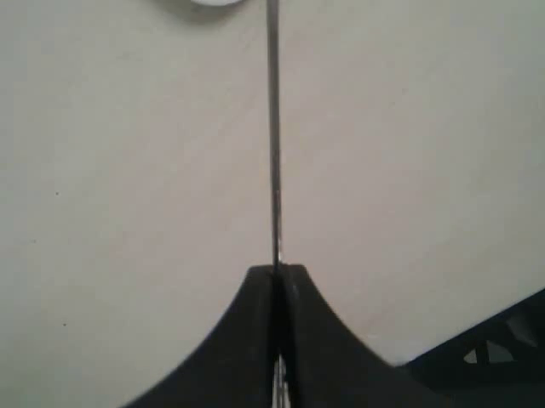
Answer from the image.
sensor-to-surface at x=183, y=332 distance (mm): 292
the surface at x=286, y=21 depth (from camera) (mm): 221
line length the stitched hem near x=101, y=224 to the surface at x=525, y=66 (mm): not in the image
